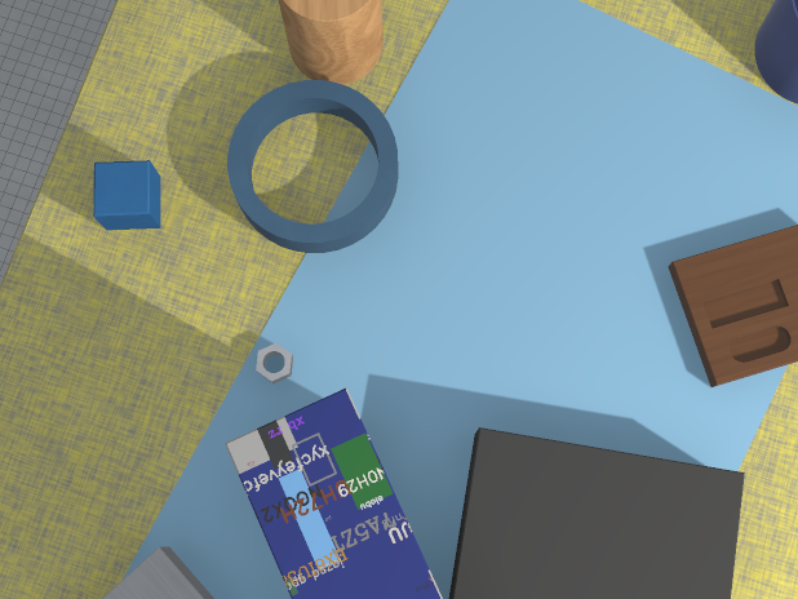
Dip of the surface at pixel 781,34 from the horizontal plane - 88 degrees
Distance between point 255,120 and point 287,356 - 14 cm
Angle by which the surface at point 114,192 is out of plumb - 90 degrees
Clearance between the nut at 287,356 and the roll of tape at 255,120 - 6 cm
